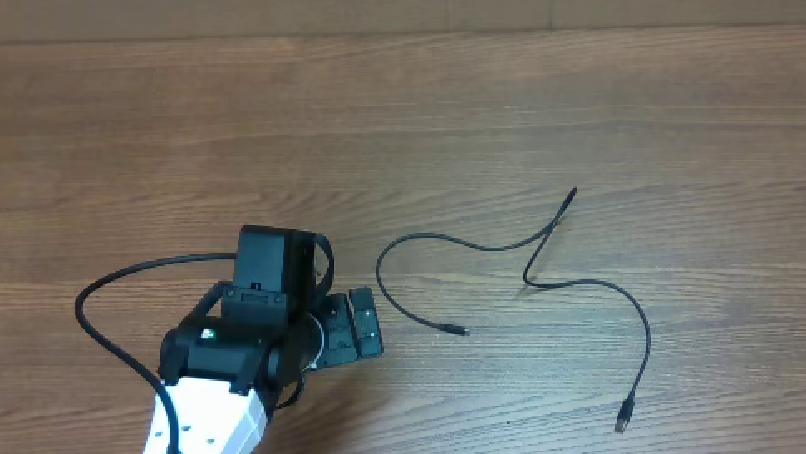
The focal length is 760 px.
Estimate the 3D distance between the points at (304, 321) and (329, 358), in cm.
6.4
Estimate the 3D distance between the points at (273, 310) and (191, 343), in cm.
7.2
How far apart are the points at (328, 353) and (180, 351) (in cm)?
19.6
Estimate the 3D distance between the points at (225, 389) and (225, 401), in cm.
0.9
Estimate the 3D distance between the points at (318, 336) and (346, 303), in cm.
4.8
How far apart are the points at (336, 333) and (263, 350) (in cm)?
18.2
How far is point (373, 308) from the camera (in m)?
0.719
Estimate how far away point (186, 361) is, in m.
0.512
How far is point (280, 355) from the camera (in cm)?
53.2
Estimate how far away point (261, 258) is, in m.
0.577
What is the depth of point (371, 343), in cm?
72.0
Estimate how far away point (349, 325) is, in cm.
70.0
